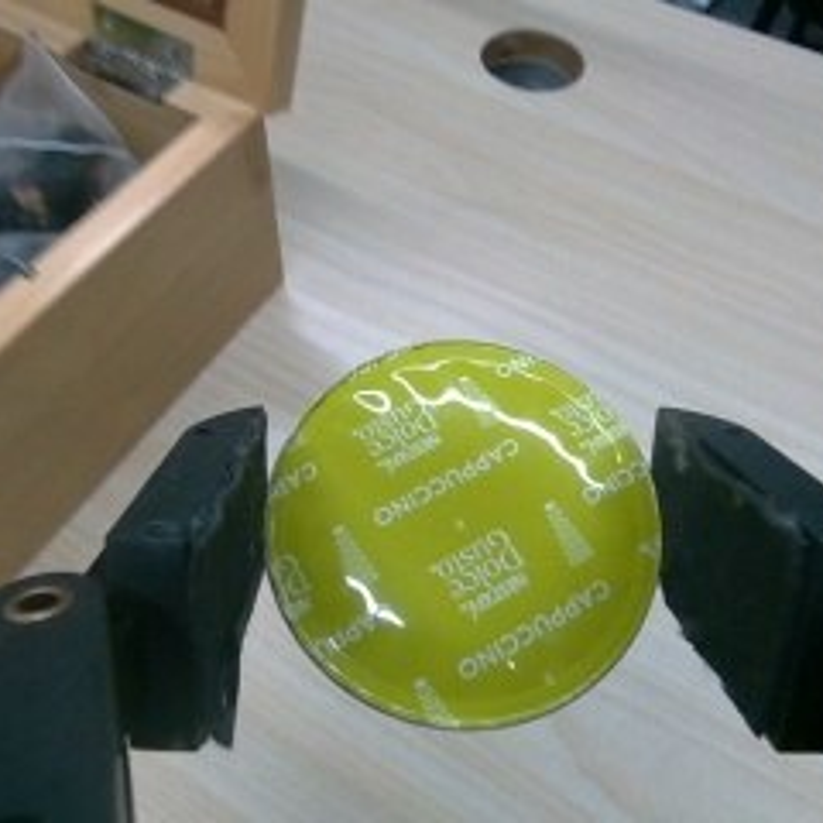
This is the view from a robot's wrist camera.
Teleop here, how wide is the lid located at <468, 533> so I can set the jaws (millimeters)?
44 millimeters
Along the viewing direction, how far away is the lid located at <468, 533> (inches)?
3.3 inches
